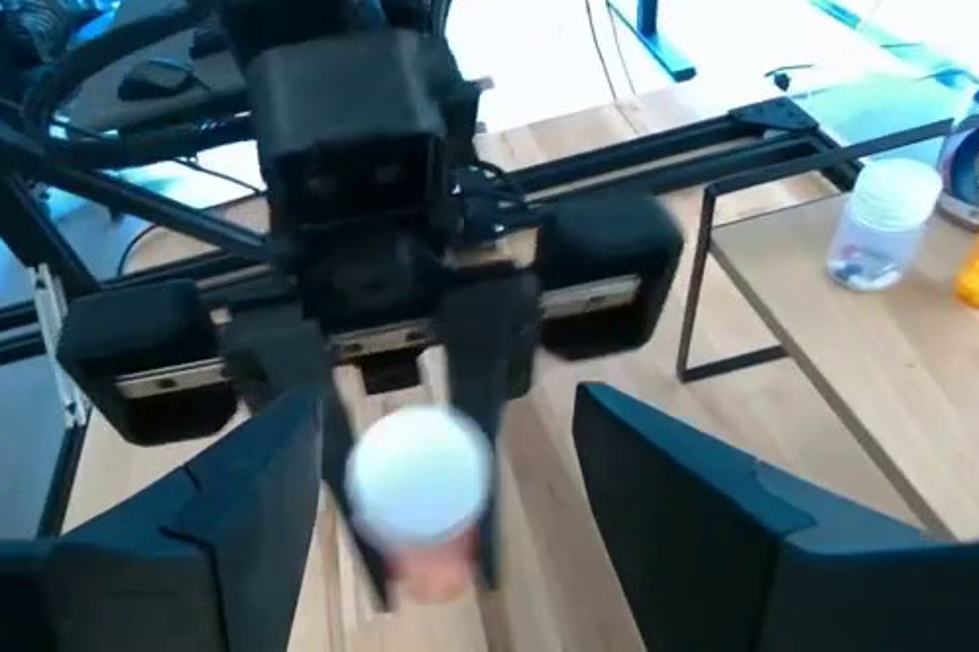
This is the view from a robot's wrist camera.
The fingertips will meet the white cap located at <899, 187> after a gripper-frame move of 222 millimeters to the right, 1 millimeter up and 199 millimeters forward.
